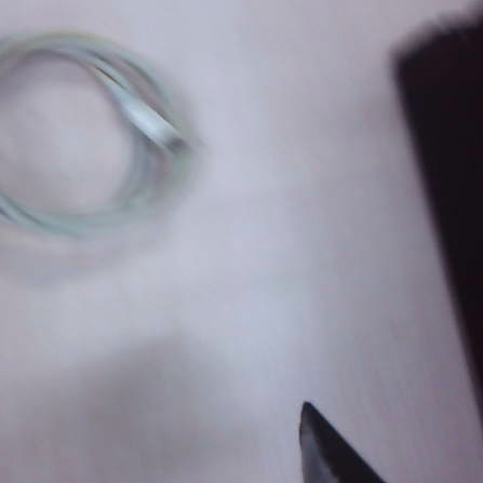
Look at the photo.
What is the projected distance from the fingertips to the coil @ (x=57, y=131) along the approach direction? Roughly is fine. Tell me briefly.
About 10 centimetres, forward only.
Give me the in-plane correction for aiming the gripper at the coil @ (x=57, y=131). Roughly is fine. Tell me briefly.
Just 4 centimetres left and 2 centimetres up.
